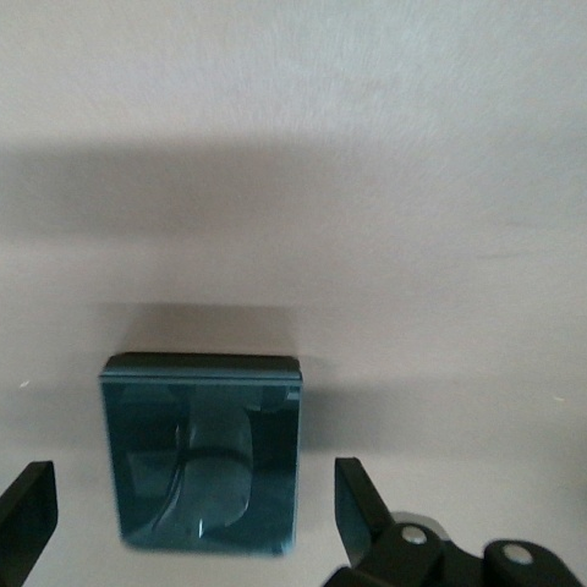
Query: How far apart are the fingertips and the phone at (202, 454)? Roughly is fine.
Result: About 1 cm.
